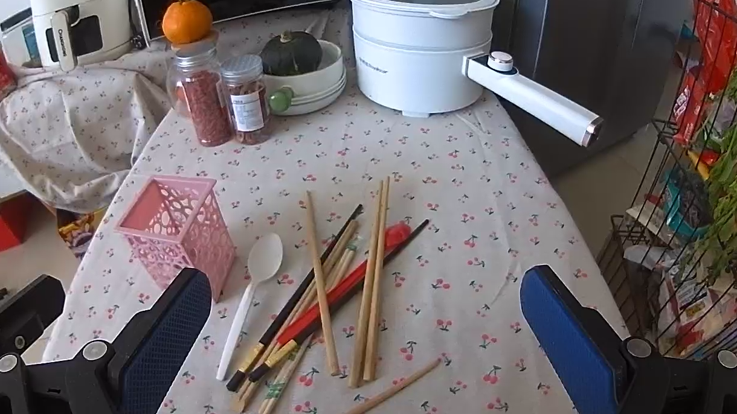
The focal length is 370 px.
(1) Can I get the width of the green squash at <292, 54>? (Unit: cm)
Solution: I'd estimate 9.8 centimetres.
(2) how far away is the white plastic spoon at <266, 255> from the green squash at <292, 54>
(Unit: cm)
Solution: roughly 32.2 centimetres
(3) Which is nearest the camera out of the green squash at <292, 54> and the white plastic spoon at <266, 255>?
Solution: Pretty sure it's the white plastic spoon.
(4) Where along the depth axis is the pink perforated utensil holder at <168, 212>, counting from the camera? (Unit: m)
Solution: 0.344 metres, roughly.
